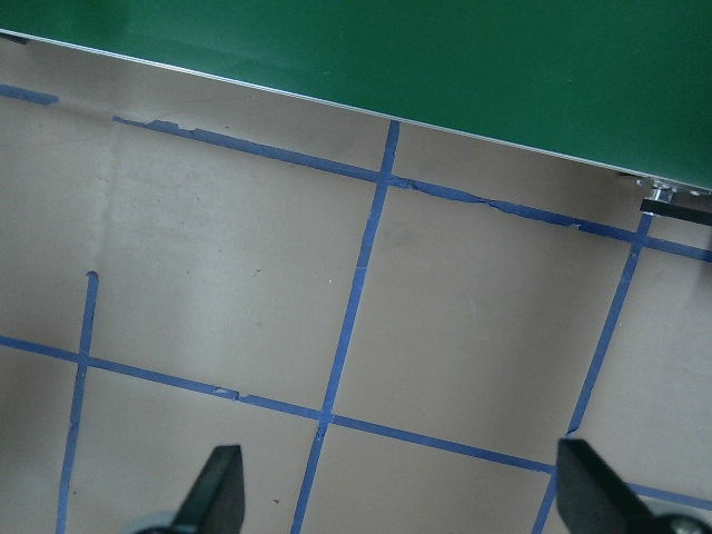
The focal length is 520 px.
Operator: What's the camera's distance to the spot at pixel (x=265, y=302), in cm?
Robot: 49.4 cm
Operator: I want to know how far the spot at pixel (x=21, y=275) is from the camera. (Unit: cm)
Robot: 49.8 cm
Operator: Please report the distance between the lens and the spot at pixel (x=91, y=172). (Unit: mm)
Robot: 476 mm
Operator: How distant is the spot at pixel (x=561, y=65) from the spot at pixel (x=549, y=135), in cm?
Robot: 5.0 cm
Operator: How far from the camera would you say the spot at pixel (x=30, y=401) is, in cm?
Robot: 52.3 cm
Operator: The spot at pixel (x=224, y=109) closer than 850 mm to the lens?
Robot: yes
